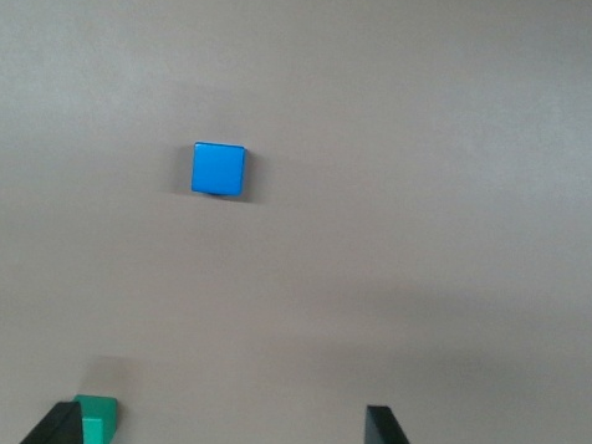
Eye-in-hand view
**Question:** What's the camera depth reading for pixel (475, 15)?
1) 114.4 centimeters
2) 24.6 centimeters
3) 53.1 centimeters
**Answer:** 3

**Question:** What's the camera depth reading for pixel (399, 57)?
1) 16.9 centimeters
2) 30.0 centimeters
3) 93.9 centimeters
4) 53.0 centimeters
**Answer:** 4

**Question:** What's the camera depth reading for the green cube at (95, 425)?
1) 51.1 centimeters
2) 28.3 centimeters
**Answer:** 1

**Question:** What's the camera depth reading for pixel (321, 263)?
1) 55.4 centimeters
2) 27.9 centimeters
**Answer:** 1

**Question:** What's the camera depth reading for pixel (174, 108)?
1) 24.2 centimeters
2) 51.9 centimeters
**Answer:** 2

**Question:** What's the camera depth reading for pixel (141, 21)?
1) 50.5 centimeters
2) 98.4 centimeters
**Answer:** 1

